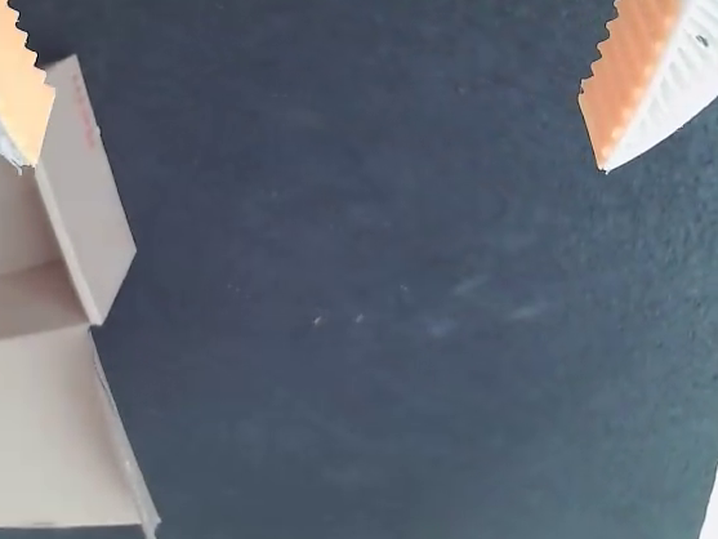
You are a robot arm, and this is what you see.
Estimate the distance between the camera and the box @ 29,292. 38.0 centimetres
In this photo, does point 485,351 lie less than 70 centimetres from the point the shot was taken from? yes
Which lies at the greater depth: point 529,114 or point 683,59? point 529,114
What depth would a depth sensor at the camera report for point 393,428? 48.6 centimetres
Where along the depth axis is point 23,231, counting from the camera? 40.2 centimetres
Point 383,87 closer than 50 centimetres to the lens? yes
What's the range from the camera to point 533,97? 38.3 centimetres
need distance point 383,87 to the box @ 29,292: 23.6 centimetres
